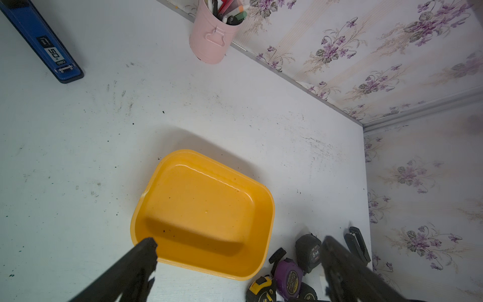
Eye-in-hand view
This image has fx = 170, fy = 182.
axial distance tip to the black tape measure at x=260, y=292: 12.7 centimetres.
side shift to align with the black tape measure at x=260, y=292: Right by 4.6 centimetres.
tool-frame up/down offset to the black tape measure at x=260, y=292: Down by 32.0 centimetres.
